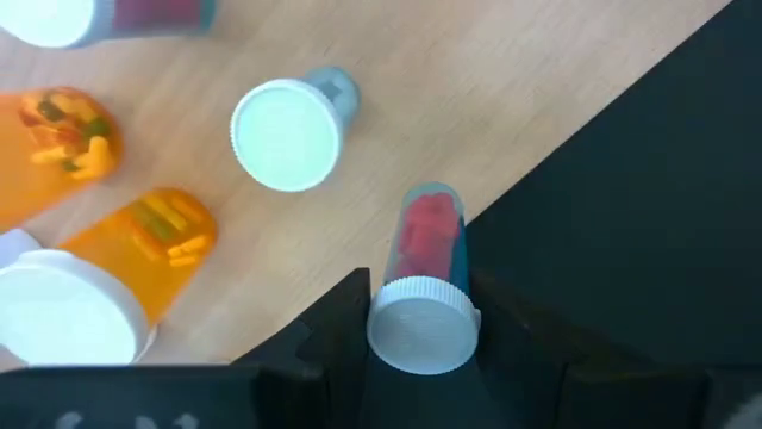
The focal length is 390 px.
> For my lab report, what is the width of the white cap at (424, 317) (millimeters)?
25 millimetres
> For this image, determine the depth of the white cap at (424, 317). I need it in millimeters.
86 millimetres
